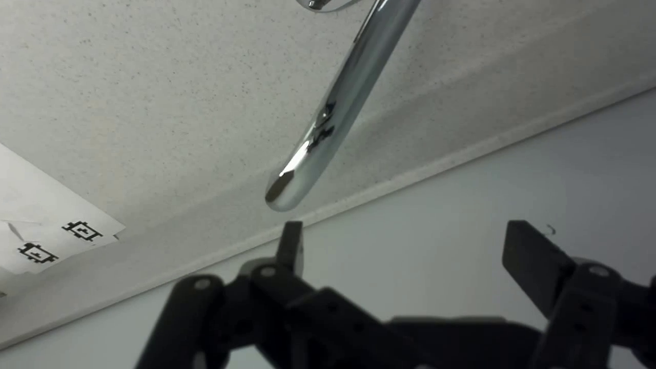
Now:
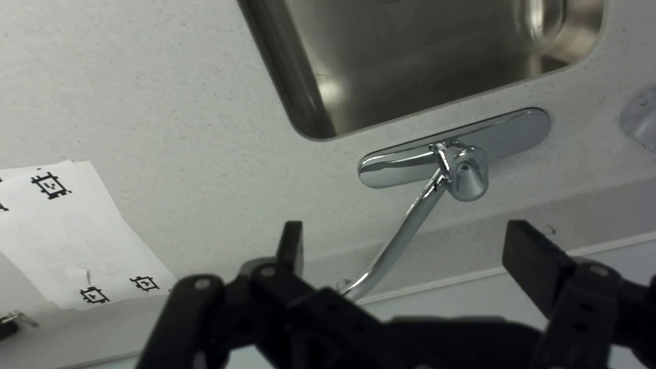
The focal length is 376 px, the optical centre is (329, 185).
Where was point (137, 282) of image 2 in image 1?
[73, 230]
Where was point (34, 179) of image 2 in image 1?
out of view
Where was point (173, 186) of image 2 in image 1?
[29, 78]
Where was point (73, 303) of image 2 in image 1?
[22, 265]
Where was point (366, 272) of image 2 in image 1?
[303, 147]
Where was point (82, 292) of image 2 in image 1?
[21, 251]
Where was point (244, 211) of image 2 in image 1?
[147, 102]
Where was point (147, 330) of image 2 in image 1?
[89, 288]
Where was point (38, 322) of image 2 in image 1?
[3, 291]
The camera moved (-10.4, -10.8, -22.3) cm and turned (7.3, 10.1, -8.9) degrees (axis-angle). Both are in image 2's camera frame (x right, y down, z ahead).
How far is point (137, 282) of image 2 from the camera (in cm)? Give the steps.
Match in image 1: (73, 230)
Lens distortion: small
With the camera's turn undone = (73, 230) rotated by (-7.3, -10.1, 8.9) degrees = (-54, 237)
Shift in x = -54 - 137 = -191 px
Pixels from centre = -54 - 329 = -383 px
Depth = (focal length · move right - pixels from centre · move ahead) / shift = (376 · (-10.4) - (-383) · (-22.3)) / (-191) = (-3910.4 - 8540.9) / (-191) = -12451.3 / (-191) = 65.2 cm
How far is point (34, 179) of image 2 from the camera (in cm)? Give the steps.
Match in image 1: out of view, so can't triangulate
Depth ≈ 52.2 cm
